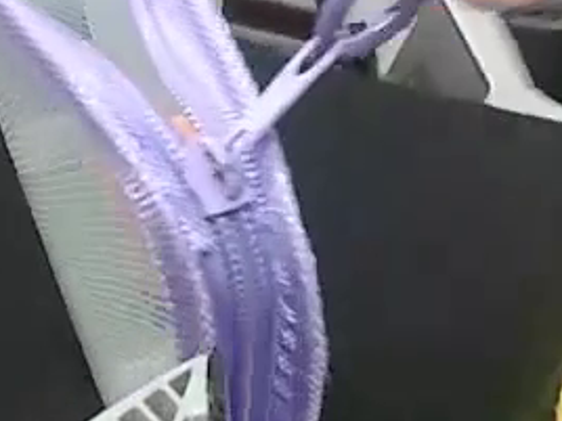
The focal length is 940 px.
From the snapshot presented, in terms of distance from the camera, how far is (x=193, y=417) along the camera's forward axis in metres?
0.121

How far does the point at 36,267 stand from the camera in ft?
1.129

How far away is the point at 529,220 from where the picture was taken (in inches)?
18.30

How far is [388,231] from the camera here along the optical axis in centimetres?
42.5

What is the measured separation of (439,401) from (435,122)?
201 mm

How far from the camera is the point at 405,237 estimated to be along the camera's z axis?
42.5 centimetres

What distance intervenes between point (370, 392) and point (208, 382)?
0.215 metres

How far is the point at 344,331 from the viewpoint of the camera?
362 millimetres

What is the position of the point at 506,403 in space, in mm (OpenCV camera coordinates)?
(86, 74, 354)

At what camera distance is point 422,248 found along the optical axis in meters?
0.422

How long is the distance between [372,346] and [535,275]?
0.365 ft

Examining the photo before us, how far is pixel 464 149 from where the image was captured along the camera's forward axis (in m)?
0.496

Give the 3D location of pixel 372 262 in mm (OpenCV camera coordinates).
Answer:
(39, 22, 402)

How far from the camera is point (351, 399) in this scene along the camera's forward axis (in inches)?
13.09

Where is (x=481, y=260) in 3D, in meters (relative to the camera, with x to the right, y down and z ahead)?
(0.092, 0.023, 0.427)

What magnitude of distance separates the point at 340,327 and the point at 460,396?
5.2cm
